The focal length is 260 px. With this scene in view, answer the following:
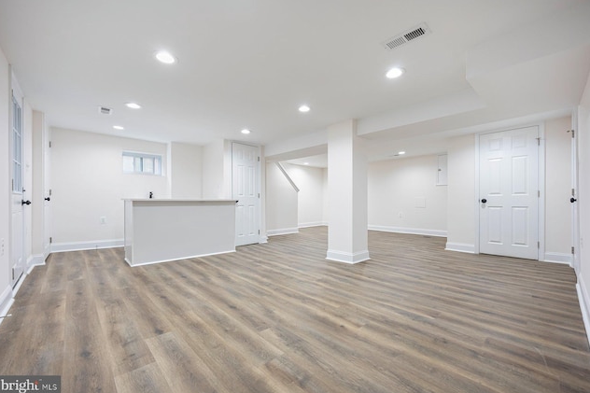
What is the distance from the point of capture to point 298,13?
1.85m

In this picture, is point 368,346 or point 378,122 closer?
point 368,346

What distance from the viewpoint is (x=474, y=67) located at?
221cm

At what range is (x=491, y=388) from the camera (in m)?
1.35

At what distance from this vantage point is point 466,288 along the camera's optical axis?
2877 mm

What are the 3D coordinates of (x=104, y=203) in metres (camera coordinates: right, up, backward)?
(-3.96, -0.15, -5.41)

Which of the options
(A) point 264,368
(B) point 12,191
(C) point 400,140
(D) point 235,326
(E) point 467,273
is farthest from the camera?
(C) point 400,140

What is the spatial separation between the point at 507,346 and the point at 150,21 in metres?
3.39

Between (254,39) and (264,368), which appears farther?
(254,39)

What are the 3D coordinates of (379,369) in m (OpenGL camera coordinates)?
(0.49, -1.01, -1.52)

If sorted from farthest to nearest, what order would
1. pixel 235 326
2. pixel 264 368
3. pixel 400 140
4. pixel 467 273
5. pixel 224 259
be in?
pixel 400 140 → pixel 224 259 → pixel 467 273 → pixel 235 326 → pixel 264 368

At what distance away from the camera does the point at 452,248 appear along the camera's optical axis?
5.12 meters

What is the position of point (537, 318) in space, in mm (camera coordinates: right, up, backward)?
(2001, -1010, -2149)

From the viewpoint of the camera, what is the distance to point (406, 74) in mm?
2696

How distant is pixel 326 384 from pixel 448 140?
5.40 m

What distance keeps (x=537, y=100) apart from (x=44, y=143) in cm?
660

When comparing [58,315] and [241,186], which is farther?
[241,186]

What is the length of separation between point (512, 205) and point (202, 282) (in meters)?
5.15

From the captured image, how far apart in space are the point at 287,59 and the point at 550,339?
3.02 metres

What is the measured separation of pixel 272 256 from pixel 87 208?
3.89m

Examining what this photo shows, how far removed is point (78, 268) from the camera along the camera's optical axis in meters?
3.75

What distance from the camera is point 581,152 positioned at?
8.78 feet

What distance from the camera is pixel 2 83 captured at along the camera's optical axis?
2.30 metres
